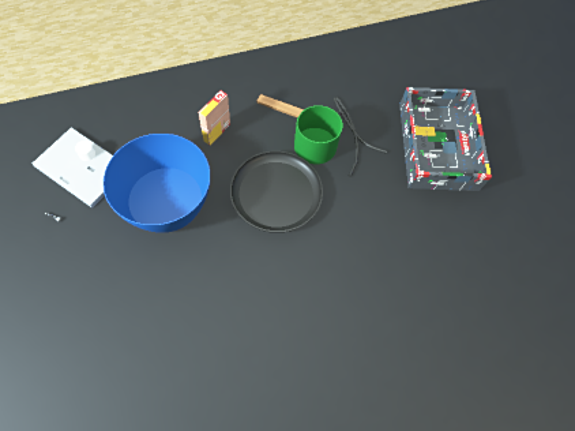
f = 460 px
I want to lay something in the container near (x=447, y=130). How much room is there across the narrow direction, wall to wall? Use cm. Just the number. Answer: 10.4
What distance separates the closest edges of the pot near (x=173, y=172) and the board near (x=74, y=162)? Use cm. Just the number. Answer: 2.2
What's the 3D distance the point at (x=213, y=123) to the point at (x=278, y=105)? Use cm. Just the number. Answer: 13.5
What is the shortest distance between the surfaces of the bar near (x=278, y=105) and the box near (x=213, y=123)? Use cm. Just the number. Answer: 6.6
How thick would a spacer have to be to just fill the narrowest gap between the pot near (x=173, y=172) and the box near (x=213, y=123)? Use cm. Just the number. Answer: 4.7
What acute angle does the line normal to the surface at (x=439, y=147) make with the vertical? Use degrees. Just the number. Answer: 0
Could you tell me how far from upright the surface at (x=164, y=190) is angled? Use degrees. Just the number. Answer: 90
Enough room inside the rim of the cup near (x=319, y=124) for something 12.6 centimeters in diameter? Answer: no
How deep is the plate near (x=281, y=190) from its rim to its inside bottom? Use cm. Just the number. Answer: 1.2
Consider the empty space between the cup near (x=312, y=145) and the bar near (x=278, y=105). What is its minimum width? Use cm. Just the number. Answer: 2.4
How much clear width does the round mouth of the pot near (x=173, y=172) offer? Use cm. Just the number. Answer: 15.2
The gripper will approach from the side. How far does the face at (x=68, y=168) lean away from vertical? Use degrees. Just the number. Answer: 90
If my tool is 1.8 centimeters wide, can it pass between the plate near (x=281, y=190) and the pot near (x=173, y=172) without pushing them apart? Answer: yes
